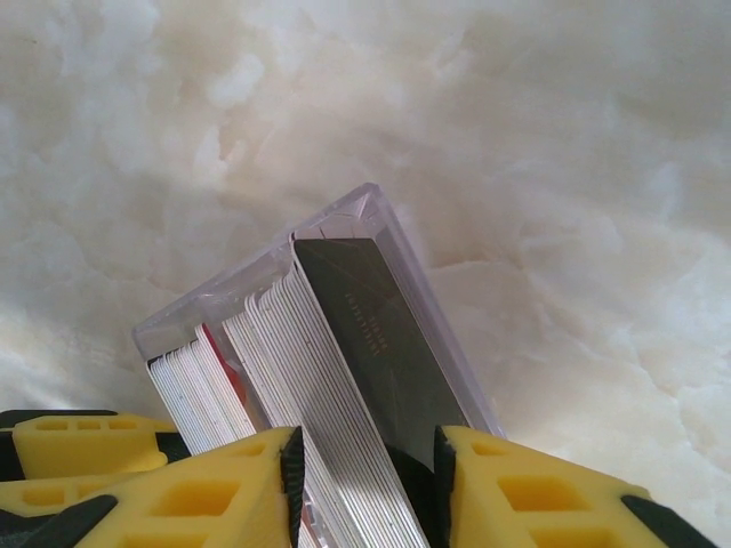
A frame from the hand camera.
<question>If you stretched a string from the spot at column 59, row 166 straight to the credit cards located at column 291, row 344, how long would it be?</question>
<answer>0.165 meters</answer>
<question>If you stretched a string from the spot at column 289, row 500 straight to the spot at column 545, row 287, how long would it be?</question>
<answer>0.113 meters</answer>
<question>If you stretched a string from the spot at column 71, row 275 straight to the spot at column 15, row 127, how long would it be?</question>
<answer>0.072 meters</answer>
